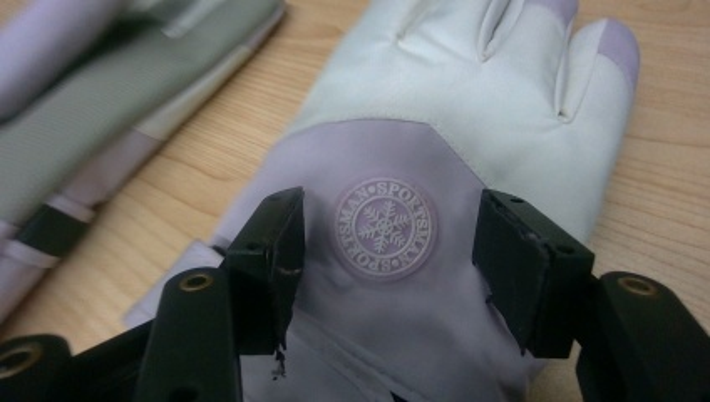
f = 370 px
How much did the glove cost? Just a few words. Can't tell from the photo.
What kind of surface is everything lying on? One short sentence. It's a light wood-grain surface.
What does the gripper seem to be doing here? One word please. Grasping
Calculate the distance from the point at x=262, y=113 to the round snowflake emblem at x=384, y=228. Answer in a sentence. The straight-line distance between the point at x=262, y=113 and the round snowflake emblem at x=384, y=228 is 4.1in.
